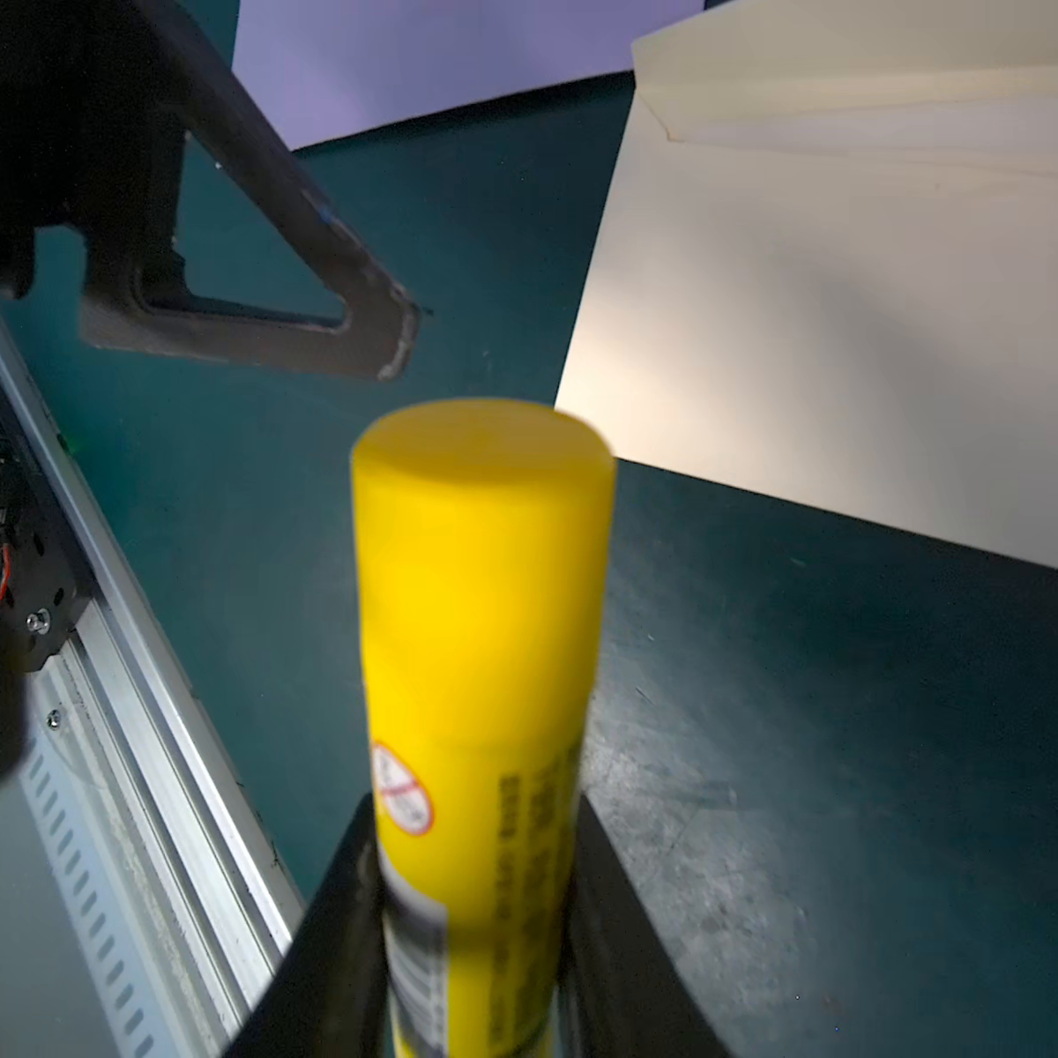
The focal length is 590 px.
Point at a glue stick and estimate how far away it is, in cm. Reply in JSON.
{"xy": [480, 479], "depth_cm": 5.4}
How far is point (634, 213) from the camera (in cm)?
19.4
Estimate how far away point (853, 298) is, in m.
0.163
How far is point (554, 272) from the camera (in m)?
0.206
